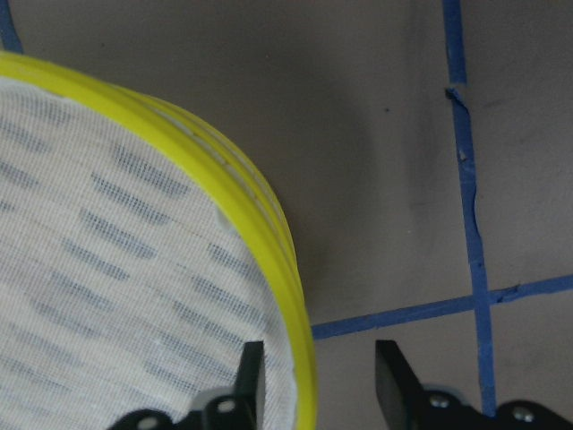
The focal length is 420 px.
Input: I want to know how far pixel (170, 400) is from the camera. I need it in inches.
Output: 6.8 inches.
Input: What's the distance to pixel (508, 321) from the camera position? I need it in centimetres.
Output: Estimated at 26.8 centimetres.
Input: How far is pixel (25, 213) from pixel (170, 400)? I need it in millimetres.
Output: approx 94 millimetres
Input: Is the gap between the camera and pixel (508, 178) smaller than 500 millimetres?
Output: Yes.
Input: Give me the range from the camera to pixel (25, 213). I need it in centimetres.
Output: 15.8 centimetres, roughly.
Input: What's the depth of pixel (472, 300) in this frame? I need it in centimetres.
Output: Roughly 26.5 centimetres.
